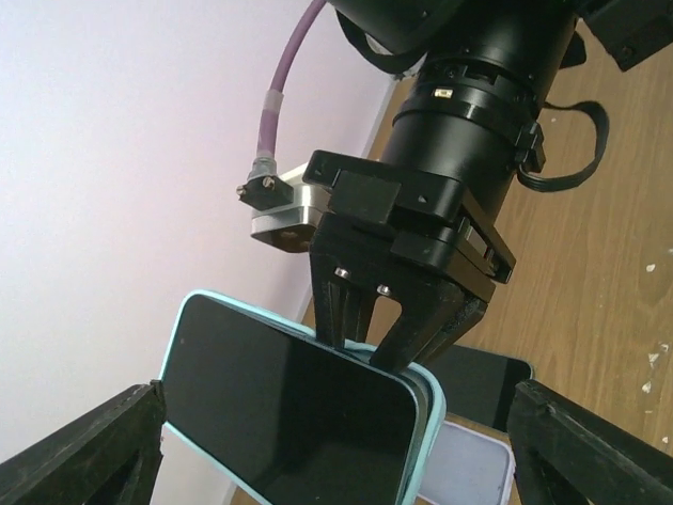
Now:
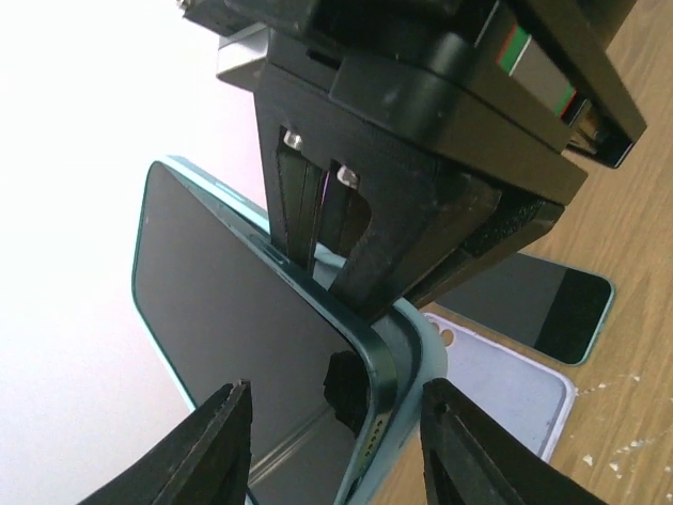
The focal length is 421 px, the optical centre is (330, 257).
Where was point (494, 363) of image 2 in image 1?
[451, 440]
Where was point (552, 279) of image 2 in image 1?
[488, 365]
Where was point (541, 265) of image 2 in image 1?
[479, 354]
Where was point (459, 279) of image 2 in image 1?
moved
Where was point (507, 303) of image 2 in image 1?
[457, 388]
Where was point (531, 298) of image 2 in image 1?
[474, 382]
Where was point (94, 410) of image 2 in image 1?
out of view
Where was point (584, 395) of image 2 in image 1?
hidden
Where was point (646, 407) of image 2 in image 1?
hidden
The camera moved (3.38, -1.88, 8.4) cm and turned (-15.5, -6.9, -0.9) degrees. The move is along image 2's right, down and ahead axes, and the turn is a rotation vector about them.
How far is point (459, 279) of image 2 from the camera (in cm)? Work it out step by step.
Same point in image 1: it moved, so can't triangulate
Depth ≈ 10.8 cm
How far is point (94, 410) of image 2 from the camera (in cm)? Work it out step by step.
Same point in image 1: out of view, so can't triangulate
Depth ≈ 49.6 cm
